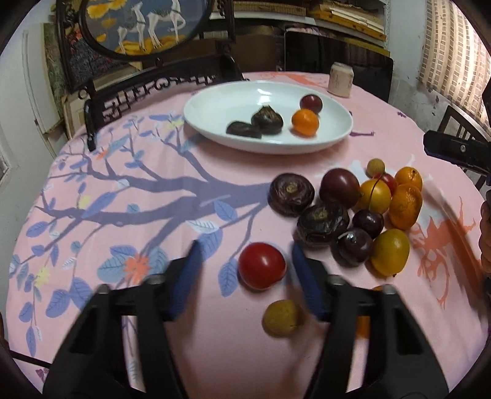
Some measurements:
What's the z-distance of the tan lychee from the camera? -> 8.8 cm, roughly.
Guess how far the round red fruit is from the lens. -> I'd say 10.8 cm.
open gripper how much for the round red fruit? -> Around 3.1 cm across.
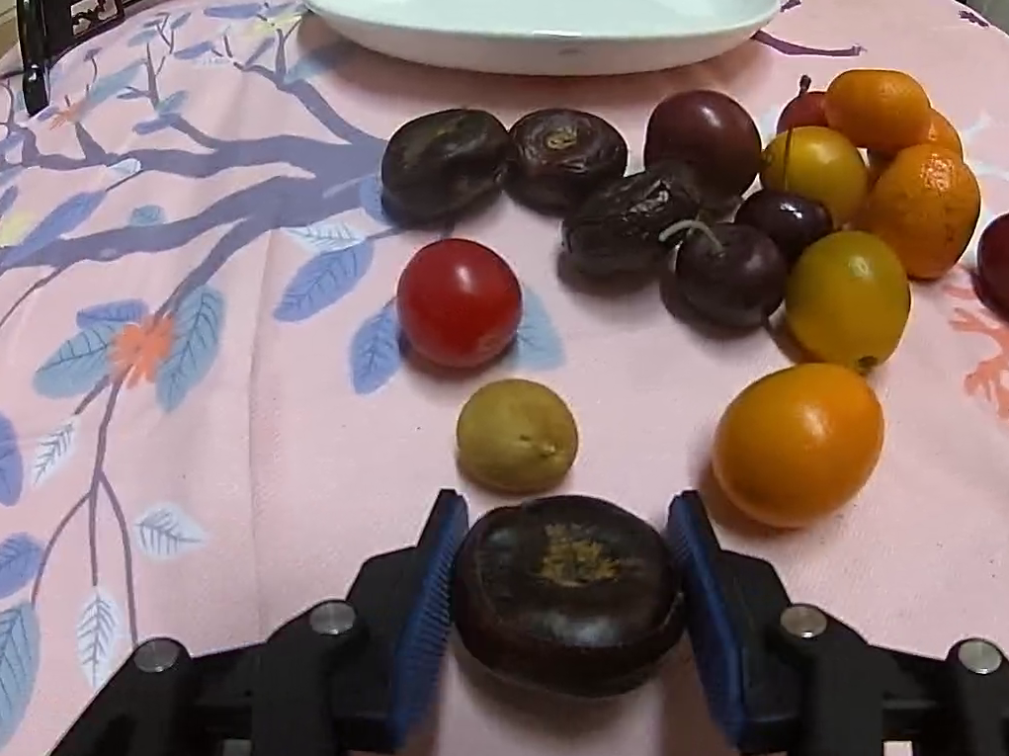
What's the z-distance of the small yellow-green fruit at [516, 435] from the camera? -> 11.9 cm, roughly.
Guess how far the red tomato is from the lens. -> I'd say 13.7 cm.
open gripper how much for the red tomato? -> Around 3.0 cm across.
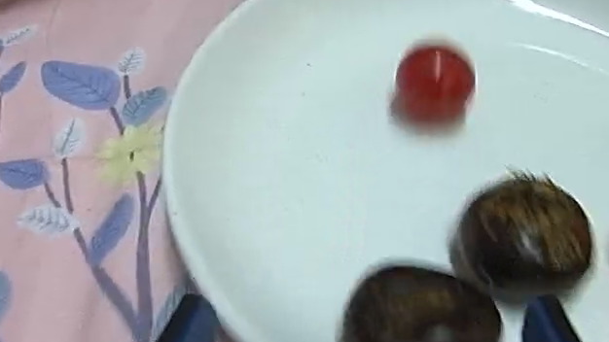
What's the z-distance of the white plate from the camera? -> 21.3 cm, roughly.
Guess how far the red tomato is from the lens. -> I'd say 22.7 cm.
